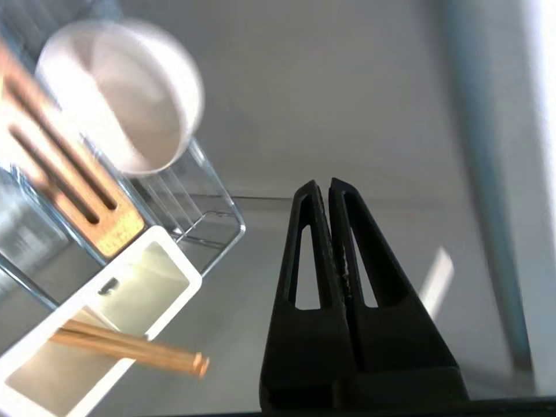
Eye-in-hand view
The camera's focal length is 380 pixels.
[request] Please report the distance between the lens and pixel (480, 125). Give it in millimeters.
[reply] about 285 mm
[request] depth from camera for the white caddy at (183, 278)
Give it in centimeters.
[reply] about 36.8 cm
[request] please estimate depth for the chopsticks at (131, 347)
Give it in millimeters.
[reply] about 321 mm
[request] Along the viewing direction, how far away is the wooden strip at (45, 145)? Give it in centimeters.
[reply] about 29.9 cm
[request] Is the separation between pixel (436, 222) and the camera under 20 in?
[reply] yes
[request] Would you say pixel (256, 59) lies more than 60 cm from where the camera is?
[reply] no
